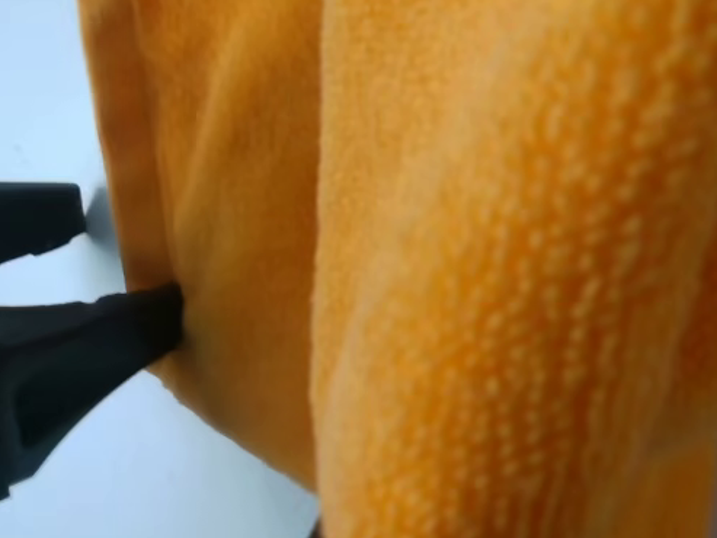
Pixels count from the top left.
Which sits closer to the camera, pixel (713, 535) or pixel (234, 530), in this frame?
pixel (713, 535)
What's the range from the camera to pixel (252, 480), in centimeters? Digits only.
29.2
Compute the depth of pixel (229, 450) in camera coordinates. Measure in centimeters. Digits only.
29.9
